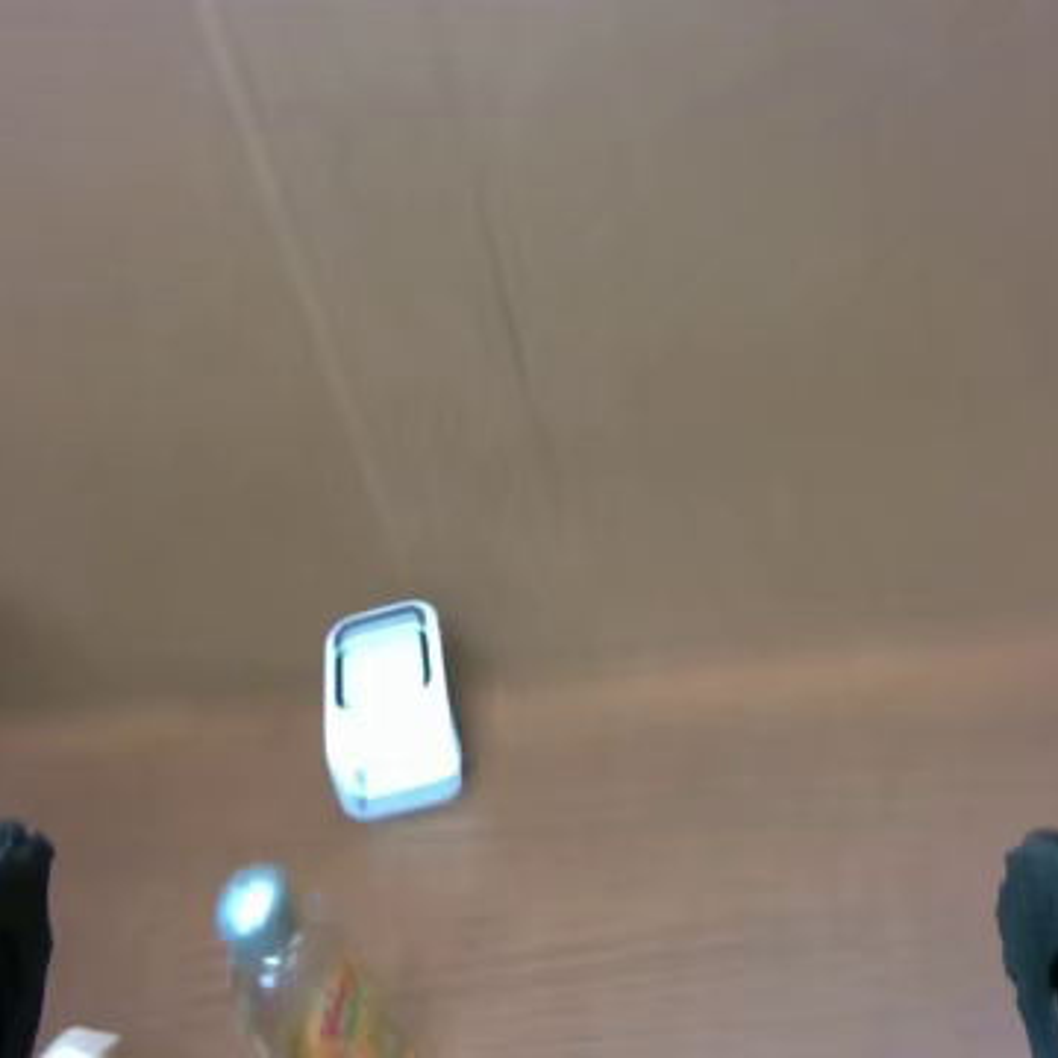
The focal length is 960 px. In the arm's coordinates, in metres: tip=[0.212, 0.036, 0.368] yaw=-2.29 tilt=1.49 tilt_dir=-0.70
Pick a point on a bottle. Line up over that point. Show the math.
Bottle: at (310, 1003)
Going straight down, the gripper lands: below the image
Gap right in the image ≈ -0.180 m
Gap up in the image ≈ 0.196 m
Image right, in the arm's axes = (cos(yaw), sin(yaw)) = (cos(-2.29), sin(-2.29)) = (-0.659, -0.752)
Image up, in the arm's axes = (-sin(yaw), cos(yaw)) = (0.752, -0.659)
Move = gap right × image right + gap up × image up = -0.180 × (-0.659, -0.752) + 0.196 × (0.752, -0.659) = (0.266, 0.006) m
Goal = tip + move = (0.212, 0.036) + (0.266, 0.006) = (0.478, 0.042) m
Length of the move = √(0.266² + 0.006²) = 0.266 m
Lined up before moving (within 0.02 m)? 0.266 ≥ 0.02, so no
